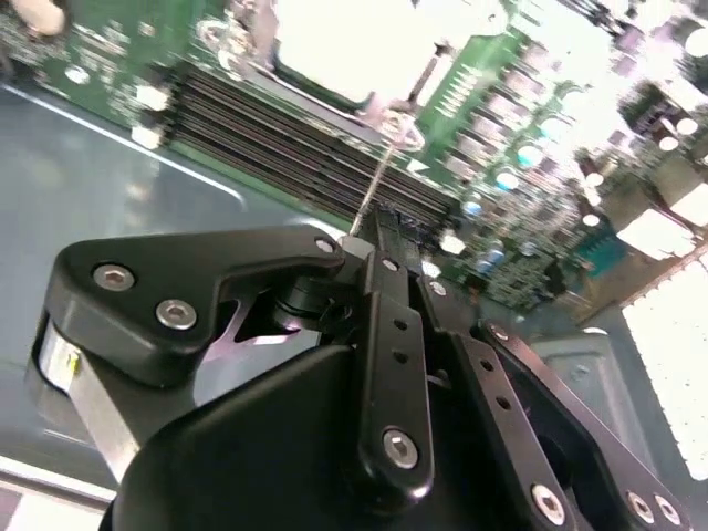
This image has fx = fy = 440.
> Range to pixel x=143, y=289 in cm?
7.2 centimetres
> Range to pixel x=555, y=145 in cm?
18.8 centimetres
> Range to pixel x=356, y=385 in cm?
7.4 centimetres
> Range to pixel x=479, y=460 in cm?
7.3 centimetres
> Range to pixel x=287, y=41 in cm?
16.7 centimetres
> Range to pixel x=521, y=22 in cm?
15.8 centimetres
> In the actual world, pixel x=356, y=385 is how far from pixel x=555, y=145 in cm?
16.0 centimetres
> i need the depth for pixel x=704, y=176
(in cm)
16.6 centimetres
